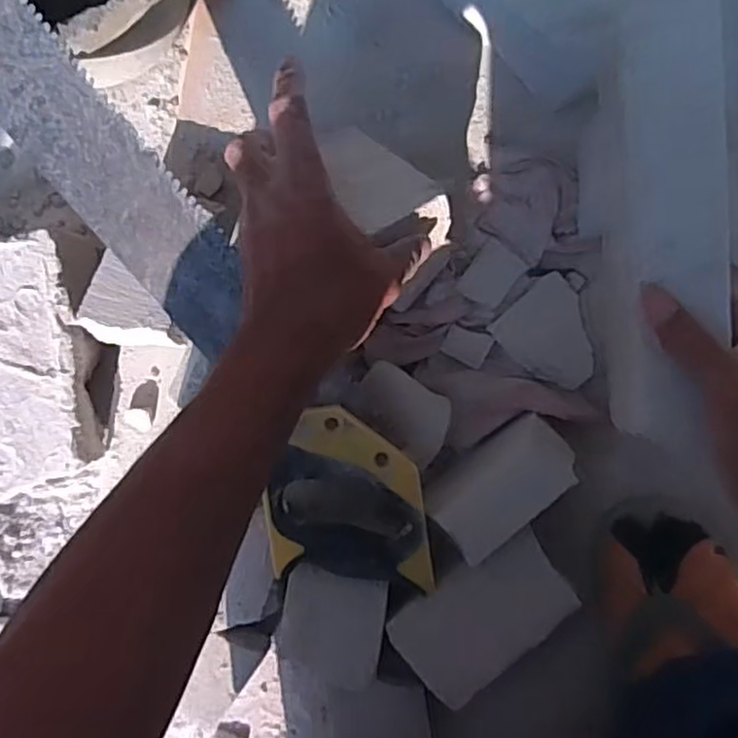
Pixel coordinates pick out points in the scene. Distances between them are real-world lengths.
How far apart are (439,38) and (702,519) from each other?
42.3 centimetres

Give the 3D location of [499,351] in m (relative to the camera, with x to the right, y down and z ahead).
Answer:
(0.096, -0.016, 0.520)

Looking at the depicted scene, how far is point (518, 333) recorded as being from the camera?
52.1 centimetres

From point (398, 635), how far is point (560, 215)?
13.27 inches

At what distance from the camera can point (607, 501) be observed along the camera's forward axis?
1.718 feet

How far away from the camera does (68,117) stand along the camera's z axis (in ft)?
1.320

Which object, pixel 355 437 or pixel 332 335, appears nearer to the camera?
pixel 332 335

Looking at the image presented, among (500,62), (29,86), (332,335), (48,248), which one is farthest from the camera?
(500,62)

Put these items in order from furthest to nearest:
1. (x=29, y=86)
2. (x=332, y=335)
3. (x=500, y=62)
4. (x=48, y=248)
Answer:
1. (x=500, y=62)
2. (x=48, y=248)
3. (x=29, y=86)
4. (x=332, y=335)

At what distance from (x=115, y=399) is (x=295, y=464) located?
0.578 ft

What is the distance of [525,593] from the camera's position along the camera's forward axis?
0.491m

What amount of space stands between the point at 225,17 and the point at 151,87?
8.8cm

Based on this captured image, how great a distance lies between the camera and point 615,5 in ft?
1.610

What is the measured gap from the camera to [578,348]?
525 mm

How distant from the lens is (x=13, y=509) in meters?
0.560

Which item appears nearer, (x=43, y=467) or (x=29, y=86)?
(x=29, y=86)

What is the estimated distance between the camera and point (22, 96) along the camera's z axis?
0.396 metres

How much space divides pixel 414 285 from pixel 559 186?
13.7 cm

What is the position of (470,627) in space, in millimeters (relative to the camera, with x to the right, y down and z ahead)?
(67, 178, 494)

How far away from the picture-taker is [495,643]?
496 millimetres

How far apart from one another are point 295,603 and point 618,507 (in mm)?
250

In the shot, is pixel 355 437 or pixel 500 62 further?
pixel 500 62

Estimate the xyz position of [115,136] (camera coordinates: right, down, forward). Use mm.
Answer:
(-166, -152, 407)
